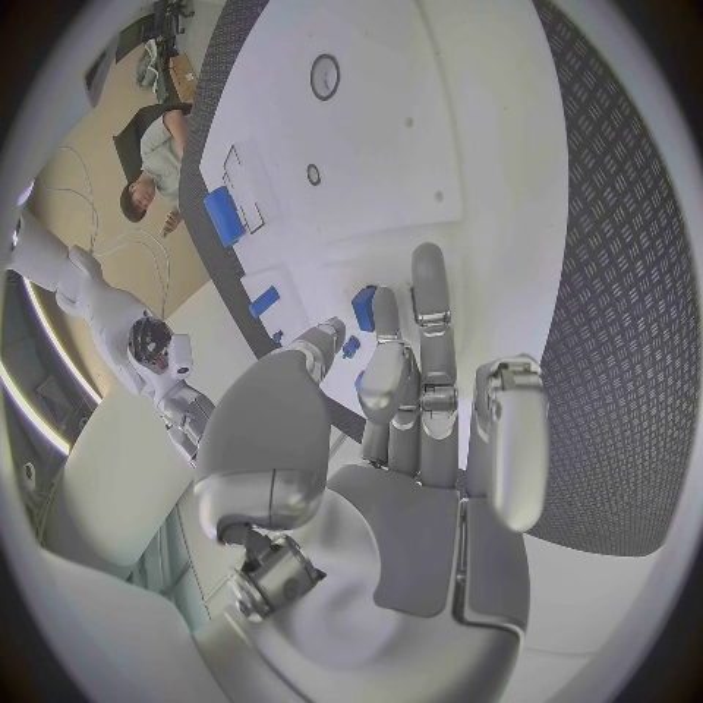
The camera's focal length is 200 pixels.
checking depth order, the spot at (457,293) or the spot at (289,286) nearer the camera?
spot at (457,293)
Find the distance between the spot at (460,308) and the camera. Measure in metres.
0.102
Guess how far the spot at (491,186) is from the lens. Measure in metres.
0.060
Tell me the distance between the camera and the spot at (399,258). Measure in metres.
0.110
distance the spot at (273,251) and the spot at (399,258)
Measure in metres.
0.153
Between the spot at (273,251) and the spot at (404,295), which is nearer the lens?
spot at (404,295)
